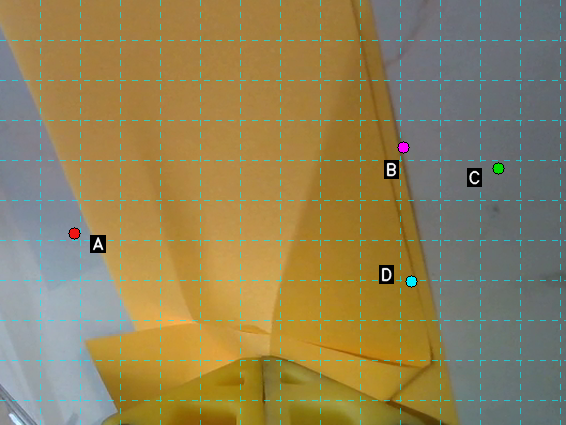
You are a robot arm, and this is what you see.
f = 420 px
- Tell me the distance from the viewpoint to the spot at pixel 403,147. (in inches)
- 2 inches
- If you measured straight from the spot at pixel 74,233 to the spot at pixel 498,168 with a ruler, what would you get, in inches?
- 5 inches
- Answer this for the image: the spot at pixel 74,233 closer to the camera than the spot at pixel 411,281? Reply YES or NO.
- NO
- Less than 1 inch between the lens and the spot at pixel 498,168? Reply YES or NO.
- NO
